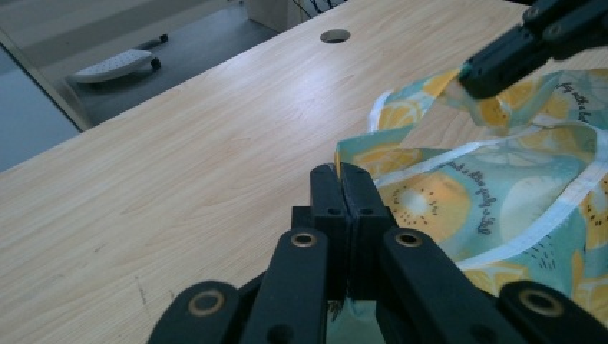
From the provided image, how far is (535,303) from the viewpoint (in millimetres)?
54

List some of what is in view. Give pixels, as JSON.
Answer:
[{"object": "cloth", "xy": [501, 194]}]

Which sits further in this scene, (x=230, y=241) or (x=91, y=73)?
(x=91, y=73)

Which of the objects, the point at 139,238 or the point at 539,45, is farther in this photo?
the point at 139,238

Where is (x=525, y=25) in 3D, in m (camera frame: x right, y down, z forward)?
(0.120, -0.080, 0.168)

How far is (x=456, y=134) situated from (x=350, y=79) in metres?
0.158

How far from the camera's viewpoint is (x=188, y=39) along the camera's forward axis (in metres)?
1.891

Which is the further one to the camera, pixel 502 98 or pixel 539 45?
pixel 502 98

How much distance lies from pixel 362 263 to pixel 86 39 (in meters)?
1.425

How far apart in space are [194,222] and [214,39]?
1.814 metres

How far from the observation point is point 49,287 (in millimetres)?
272

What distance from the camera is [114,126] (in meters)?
0.420

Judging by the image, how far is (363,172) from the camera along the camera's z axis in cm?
10.7

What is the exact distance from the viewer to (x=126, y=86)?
162.3cm

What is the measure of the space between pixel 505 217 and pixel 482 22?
18.27 inches

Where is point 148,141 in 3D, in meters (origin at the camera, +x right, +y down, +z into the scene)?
(-0.196, -0.039, 0.390)

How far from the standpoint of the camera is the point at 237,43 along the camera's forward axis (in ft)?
5.821

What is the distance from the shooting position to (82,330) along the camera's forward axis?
24.3cm
